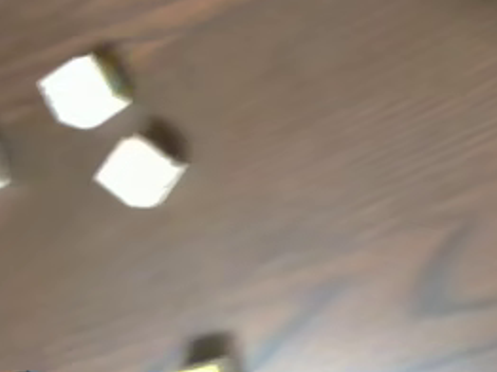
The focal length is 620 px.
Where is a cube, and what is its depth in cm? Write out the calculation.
Pixel: (86, 97)
Opposite edges: (54, 113), (117, 71)
Apparent size = √((117 - 54)² + (113 - 71)²) = 76 px
Actual size ≈ 4.5 cm
Distance from the camera = focal length × actual size / apparent size = 620 × 4.5 / 76 = 36.7 cm
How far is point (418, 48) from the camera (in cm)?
37.1
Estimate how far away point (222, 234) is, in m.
0.380
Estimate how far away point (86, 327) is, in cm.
38.8
